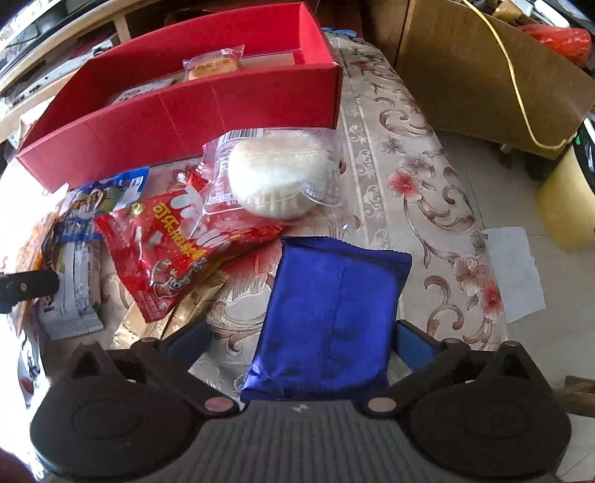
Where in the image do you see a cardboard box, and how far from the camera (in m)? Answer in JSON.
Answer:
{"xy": [465, 74], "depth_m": 0.287}

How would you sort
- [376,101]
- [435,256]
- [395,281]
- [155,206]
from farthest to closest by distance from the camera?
1. [376,101]
2. [435,256]
3. [155,206]
4. [395,281]

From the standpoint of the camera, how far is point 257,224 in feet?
0.522

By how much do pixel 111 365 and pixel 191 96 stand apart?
0.159m

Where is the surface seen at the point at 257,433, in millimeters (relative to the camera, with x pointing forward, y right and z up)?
(47, -9, -35)

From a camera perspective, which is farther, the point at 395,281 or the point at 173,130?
the point at 173,130

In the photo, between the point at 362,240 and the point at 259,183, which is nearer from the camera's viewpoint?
the point at 259,183

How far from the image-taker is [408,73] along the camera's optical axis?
0.310 m

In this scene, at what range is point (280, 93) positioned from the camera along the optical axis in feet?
0.507

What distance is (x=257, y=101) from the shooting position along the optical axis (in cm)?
15.9

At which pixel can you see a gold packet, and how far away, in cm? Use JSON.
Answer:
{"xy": [175, 316], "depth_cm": 14.3}

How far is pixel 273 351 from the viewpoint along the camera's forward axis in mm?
121

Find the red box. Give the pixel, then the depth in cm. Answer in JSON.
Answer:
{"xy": [186, 112], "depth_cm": 15.6}

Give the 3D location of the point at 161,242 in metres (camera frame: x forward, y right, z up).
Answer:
(0.136, -0.075, 0.009)

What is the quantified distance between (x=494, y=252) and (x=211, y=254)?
52.1 centimetres

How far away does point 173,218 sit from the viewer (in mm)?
145

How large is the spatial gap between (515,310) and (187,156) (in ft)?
1.854

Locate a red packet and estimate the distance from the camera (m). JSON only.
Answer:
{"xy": [175, 245], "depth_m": 0.138}

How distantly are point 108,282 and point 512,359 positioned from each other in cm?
22.5

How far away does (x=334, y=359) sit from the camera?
11.7 centimetres

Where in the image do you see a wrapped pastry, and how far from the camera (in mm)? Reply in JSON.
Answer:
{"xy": [212, 67], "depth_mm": 217}

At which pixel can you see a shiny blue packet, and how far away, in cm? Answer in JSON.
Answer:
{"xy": [331, 312], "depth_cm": 12.5}

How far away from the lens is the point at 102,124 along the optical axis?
14.4 cm
